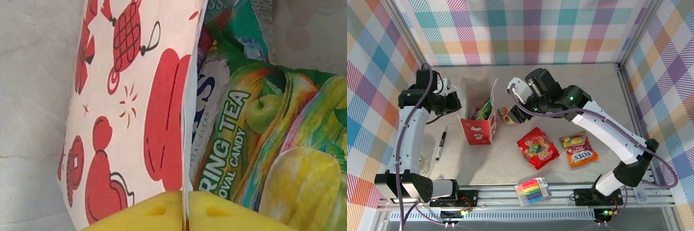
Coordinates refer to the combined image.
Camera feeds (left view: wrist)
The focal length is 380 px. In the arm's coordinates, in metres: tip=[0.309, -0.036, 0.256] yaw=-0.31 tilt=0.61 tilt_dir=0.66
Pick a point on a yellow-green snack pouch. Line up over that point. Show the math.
Yellow-green snack pouch: pixel (333, 165)
Where the gripper would land: (156, 188)
Offset right in the image ~ 0.082 m
Offset up in the image ~ -0.002 m
Image right, in the arm's axes = (cos(yaw), sin(yaw)) = (cos(-0.31), sin(-0.31)) = (0.952, -0.305)
Image up, in the arm's axes = (-sin(yaw), cos(yaw)) = (0.305, 0.952)
Move = offset right * image right + offset up * image up = 0.082 * (0.952, -0.305) + (-0.002) * (0.305, 0.952) = (0.077, -0.027) m
Goal = tip + move = (0.309, -0.036) + (0.077, -0.027) = (0.386, -0.063) m
Length of the move = sqrt(0.077**2 + (-0.027)**2) = 0.082 m
Lined up before the move (within 0.02 m)? 0.082 >= 0.02, so no
